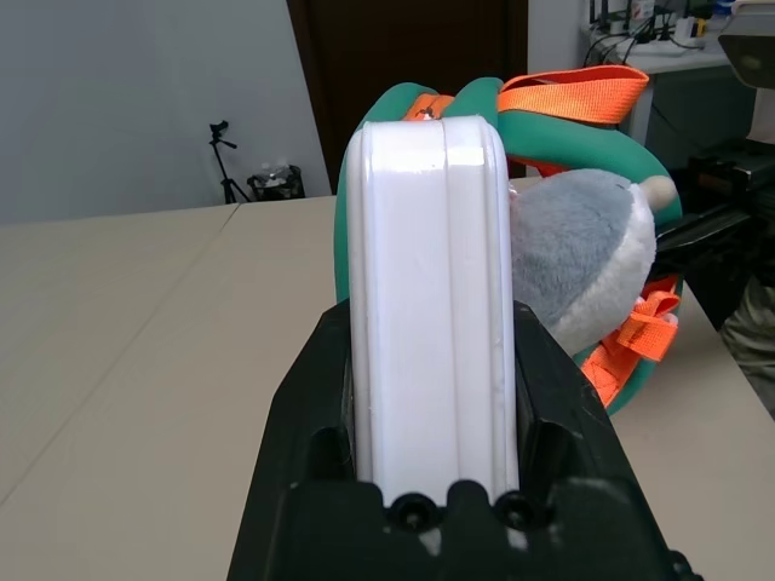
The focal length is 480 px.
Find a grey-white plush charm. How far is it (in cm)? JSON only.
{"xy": [583, 224], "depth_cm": 17.5}
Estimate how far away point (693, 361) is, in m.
0.399
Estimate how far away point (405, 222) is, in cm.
8.2
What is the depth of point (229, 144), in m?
2.365
